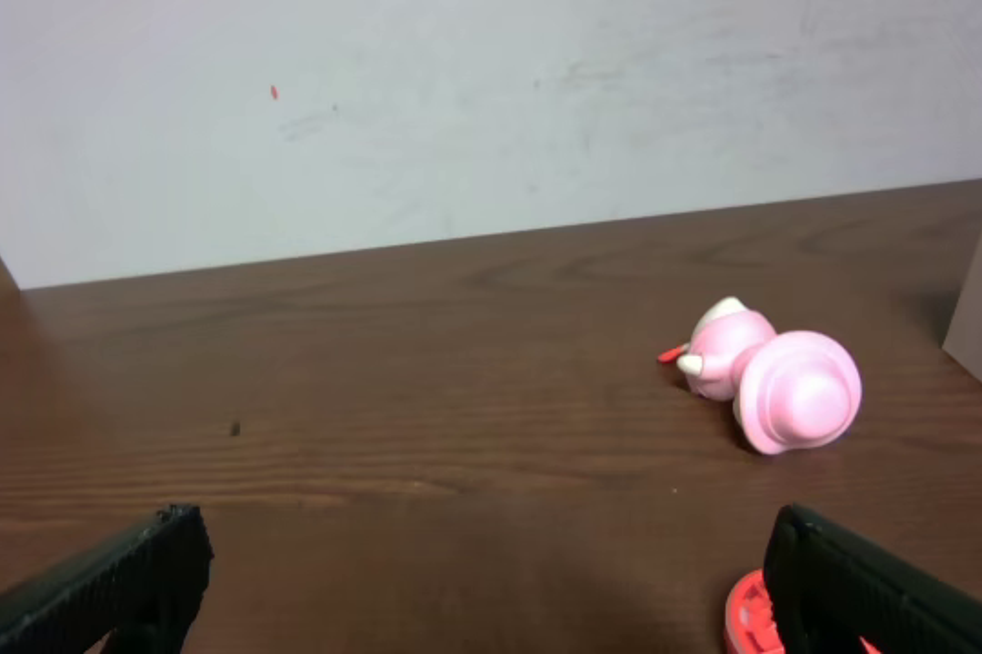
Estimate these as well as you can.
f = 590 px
Q1. The pink toy at <790, 378> — how long is it? No need to be exact.
A1. I'd put the pink toy at <790, 378> at 0.10 m.

